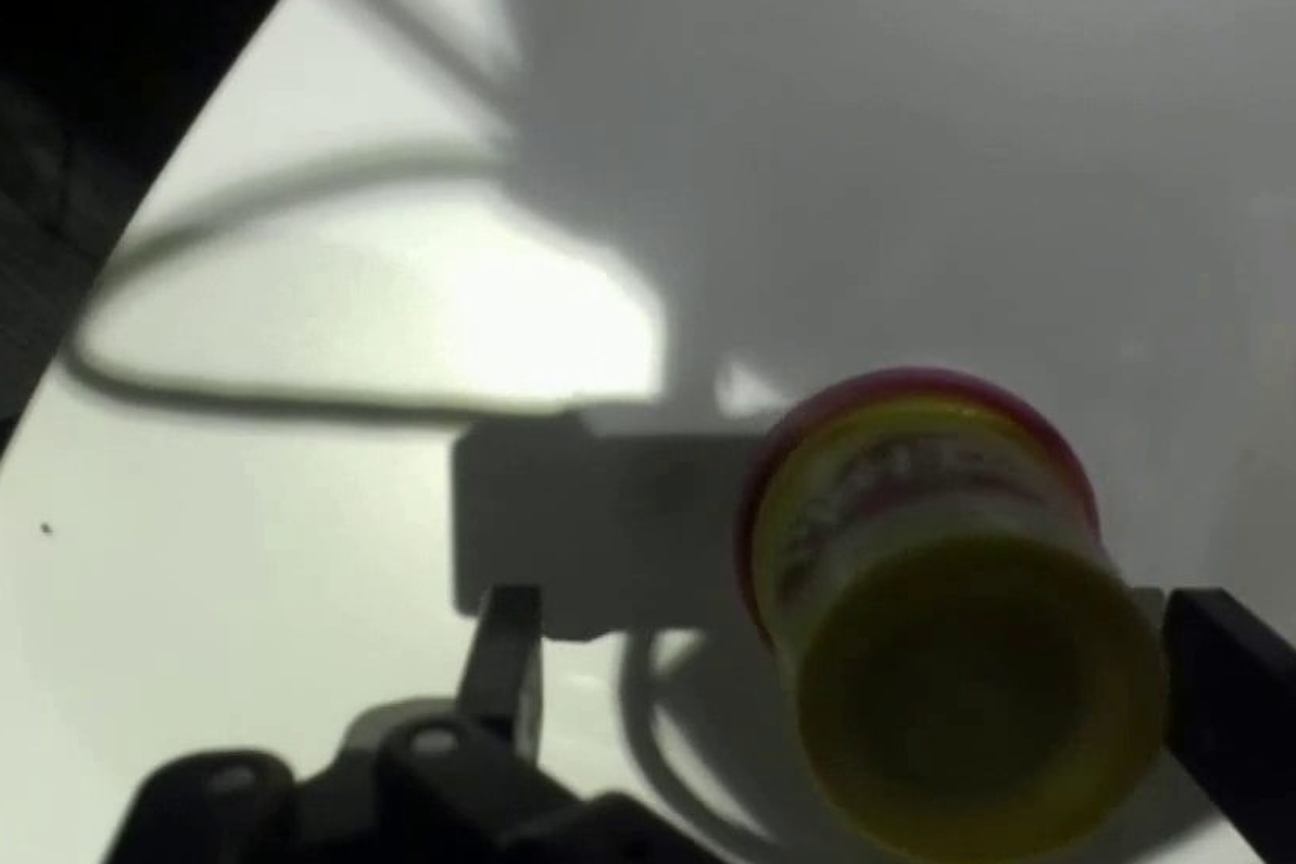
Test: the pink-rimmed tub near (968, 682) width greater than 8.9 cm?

no

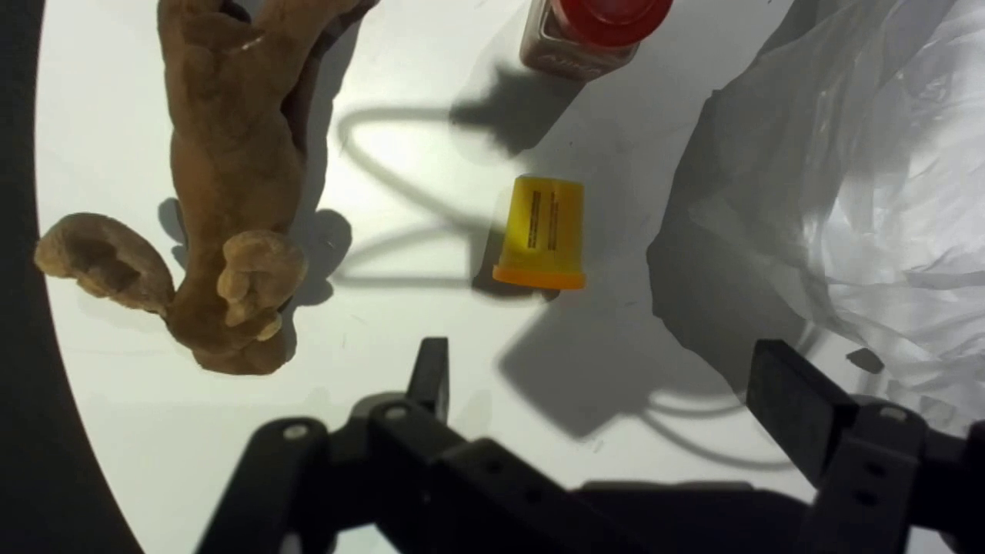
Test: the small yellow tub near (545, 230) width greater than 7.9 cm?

no

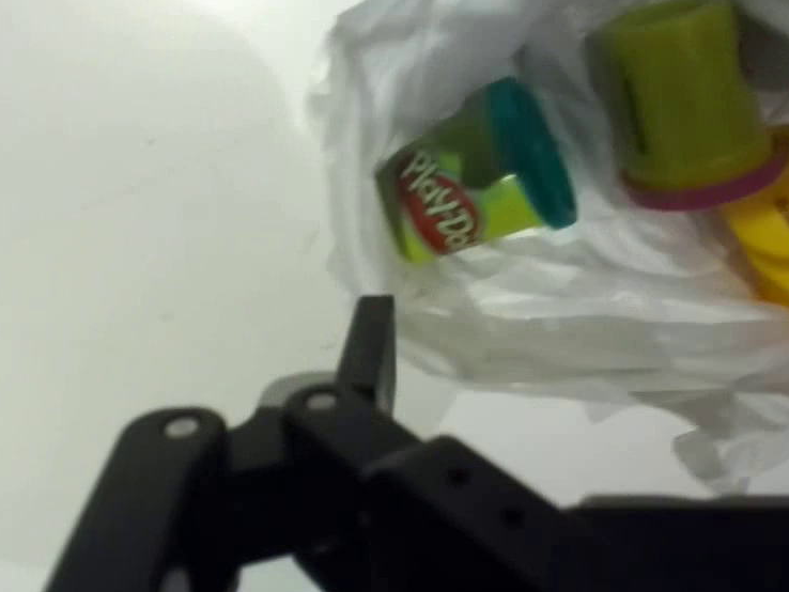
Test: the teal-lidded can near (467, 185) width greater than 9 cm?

no

